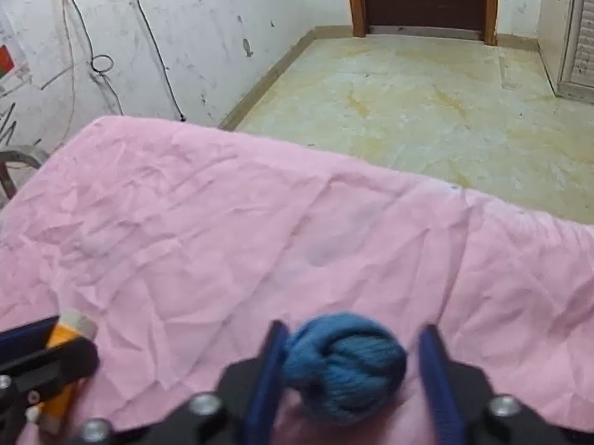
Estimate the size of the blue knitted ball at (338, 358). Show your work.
True size ~ 3.3 cm
Endpoints: (307, 322), (380, 408)
Apparent size = sqrt((380 - 307)**2 + (408 - 322)**2) = 113 px
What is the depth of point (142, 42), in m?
0.97
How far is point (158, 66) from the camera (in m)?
1.08
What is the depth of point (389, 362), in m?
0.10
